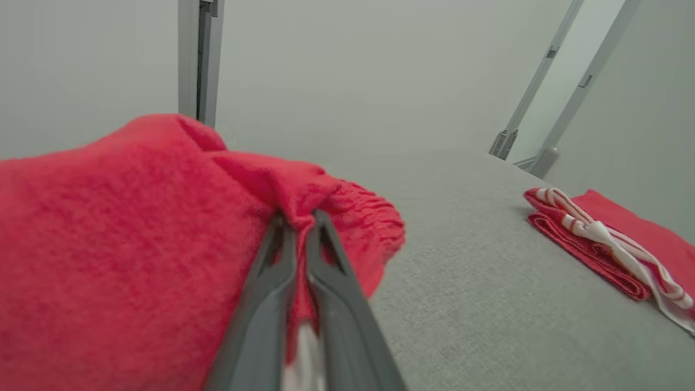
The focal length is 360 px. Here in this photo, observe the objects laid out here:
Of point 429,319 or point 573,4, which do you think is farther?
point 573,4

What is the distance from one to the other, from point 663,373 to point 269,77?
1.913 ft

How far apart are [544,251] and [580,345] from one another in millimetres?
126

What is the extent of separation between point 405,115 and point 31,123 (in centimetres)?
71.4

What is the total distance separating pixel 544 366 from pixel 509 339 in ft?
0.087

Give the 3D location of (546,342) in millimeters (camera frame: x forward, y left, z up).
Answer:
(291, -147, -109)

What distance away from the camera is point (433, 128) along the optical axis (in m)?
0.970

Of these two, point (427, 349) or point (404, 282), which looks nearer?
point (427, 349)

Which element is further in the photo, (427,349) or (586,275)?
(586,275)

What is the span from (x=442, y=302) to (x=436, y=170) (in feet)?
0.847

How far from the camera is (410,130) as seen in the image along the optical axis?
3.012 feet

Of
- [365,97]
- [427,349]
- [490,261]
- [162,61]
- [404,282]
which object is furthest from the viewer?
[365,97]

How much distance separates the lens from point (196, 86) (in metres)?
0.518

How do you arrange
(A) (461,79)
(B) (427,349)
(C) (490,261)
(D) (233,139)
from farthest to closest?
1. (A) (461,79)
2. (D) (233,139)
3. (C) (490,261)
4. (B) (427,349)

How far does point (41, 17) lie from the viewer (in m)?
0.346

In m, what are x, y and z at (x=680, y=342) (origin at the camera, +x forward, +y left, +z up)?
(0.356, -0.303, -0.133)

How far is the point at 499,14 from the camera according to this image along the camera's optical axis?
0.831m

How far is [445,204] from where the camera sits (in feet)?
1.409

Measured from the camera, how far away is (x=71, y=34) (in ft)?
1.232

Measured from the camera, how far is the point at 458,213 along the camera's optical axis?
1.380ft

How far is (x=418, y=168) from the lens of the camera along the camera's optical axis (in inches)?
19.68

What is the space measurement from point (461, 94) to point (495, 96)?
0.510ft

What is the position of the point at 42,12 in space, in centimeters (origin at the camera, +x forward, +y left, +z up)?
(34.4, 33.8, 20.3)
